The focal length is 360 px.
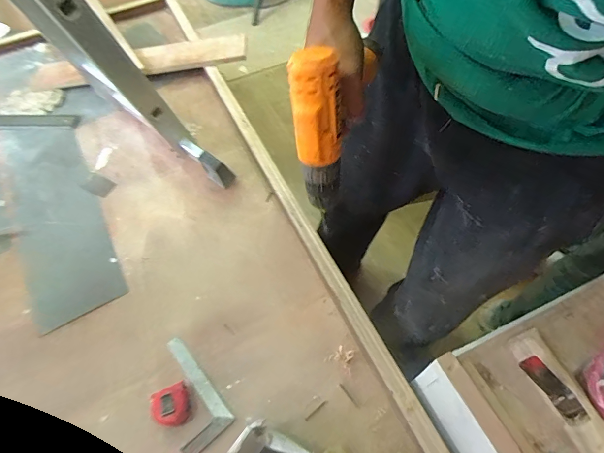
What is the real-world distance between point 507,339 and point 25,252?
105.0 centimetres

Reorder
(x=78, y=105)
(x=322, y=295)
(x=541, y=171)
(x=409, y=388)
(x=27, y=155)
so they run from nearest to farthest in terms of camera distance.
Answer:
1. (x=541, y=171)
2. (x=409, y=388)
3. (x=322, y=295)
4. (x=27, y=155)
5. (x=78, y=105)

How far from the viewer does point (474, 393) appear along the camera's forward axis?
51.9cm

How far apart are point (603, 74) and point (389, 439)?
59.9cm

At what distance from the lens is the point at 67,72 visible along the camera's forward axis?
1.25 m

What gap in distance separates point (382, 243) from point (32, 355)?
1.00 m

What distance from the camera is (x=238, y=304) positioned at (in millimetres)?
785

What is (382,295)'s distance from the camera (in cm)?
120.1

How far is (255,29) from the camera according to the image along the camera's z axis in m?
2.10

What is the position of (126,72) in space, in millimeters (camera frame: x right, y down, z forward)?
(-358, -314, 725)

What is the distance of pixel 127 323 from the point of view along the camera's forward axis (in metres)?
0.77

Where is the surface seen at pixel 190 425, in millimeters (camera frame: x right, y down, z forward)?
(-203, 359, 647)

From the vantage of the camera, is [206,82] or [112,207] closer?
[112,207]

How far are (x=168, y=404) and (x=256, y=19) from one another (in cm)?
216.4

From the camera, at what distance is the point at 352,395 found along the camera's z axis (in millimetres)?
674

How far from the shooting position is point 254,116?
67.14 inches

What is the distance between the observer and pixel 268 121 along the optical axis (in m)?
1.70

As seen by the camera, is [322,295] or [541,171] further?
[322,295]

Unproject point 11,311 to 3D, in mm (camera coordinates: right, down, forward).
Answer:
(-643, 188, 777)

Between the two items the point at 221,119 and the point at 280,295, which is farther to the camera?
the point at 221,119

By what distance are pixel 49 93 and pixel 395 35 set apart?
122.5cm

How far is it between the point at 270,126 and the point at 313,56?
4.538ft

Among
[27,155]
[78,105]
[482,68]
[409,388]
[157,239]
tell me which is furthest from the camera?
[78,105]
